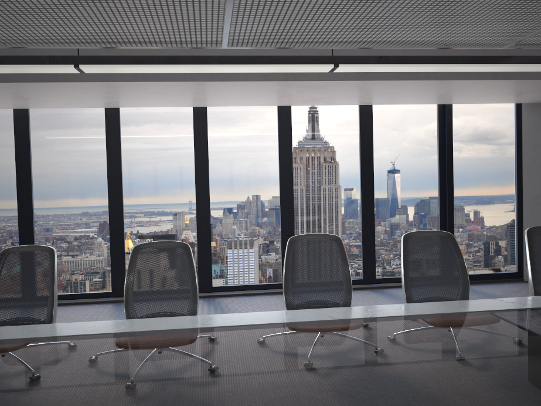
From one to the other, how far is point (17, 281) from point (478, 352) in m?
2.81

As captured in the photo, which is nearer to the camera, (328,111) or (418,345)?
(418,345)

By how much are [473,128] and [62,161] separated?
5.67m

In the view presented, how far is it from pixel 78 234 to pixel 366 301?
3849 millimetres

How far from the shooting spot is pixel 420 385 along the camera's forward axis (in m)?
2.04

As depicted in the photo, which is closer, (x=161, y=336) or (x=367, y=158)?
(x=161, y=336)

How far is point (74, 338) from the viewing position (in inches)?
110

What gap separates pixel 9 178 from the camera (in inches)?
265

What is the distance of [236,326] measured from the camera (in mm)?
2938

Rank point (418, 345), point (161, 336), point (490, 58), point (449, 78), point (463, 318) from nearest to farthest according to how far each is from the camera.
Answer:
1. point (418, 345)
2. point (161, 336)
3. point (463, 318)
4. point (490, 58)
5. point (449, 78)

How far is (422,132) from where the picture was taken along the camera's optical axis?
7.38 metres

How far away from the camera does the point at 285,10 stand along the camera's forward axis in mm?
2297

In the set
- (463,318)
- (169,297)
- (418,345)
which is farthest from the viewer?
(169,297)

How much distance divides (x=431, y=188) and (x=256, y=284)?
284cm

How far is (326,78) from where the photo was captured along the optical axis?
17.1 ft

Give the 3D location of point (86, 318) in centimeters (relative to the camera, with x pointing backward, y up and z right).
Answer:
(-611, -135, -216)

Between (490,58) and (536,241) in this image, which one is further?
(490,58)

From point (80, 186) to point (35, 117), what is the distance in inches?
42.0

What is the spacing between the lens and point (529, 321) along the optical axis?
2878mm

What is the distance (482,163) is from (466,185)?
0.39 meters

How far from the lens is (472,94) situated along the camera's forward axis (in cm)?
633

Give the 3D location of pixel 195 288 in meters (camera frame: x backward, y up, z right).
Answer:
(-3.45, -0.57, -0.50)

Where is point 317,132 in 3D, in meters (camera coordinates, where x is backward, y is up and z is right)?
(-7.20, 0.97, 0.65)
